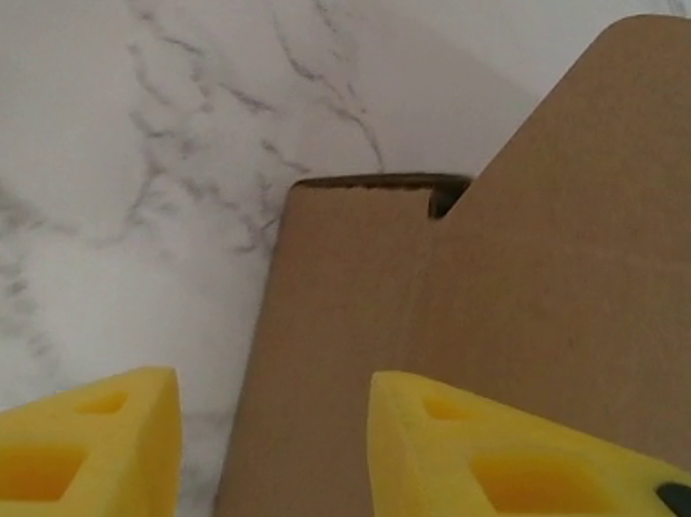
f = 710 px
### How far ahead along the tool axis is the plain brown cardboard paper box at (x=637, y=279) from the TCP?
1.8 centimetres

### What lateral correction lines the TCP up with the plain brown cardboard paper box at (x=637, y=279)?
right by 5.4 centimetres

